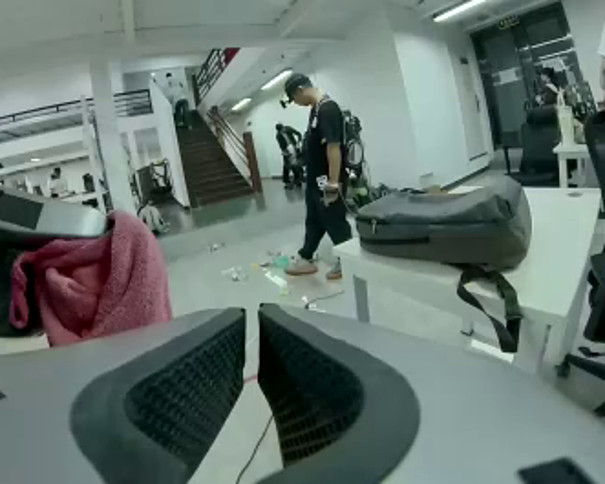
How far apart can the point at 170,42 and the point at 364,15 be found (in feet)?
9.623

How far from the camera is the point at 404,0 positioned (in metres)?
3.050

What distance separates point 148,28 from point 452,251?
373.6 cm

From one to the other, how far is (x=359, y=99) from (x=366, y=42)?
0.910 meters

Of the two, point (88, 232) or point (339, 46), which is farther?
point (339, 46)

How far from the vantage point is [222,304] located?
2.183 m

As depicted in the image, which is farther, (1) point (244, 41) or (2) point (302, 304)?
(1) point (244, 41)

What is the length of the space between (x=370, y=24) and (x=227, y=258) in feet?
12.814

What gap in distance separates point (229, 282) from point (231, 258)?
0.597m

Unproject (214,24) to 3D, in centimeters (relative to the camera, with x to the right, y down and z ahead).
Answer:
(-106.3, -277.0, 271.3)

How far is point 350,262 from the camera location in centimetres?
83.3

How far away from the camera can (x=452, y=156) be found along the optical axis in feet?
13.629

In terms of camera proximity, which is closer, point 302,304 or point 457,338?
point 457,338

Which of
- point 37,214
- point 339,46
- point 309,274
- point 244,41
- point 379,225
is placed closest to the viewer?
point 37,214

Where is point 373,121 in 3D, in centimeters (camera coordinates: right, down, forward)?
(116.9, -182.6, 405.2)

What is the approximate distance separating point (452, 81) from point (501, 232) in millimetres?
4862

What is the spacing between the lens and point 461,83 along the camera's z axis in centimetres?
415.5

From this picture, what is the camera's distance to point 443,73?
3.836 m

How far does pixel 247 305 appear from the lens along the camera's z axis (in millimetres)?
2135

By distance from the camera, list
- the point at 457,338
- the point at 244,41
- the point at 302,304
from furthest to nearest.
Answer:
the point at 244,41 → the point at 302,304 → the point at 457,338

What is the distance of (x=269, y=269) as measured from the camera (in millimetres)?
2719

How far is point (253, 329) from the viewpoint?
183.3 cm

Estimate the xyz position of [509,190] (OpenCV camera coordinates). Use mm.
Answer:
(450, -87, 544)
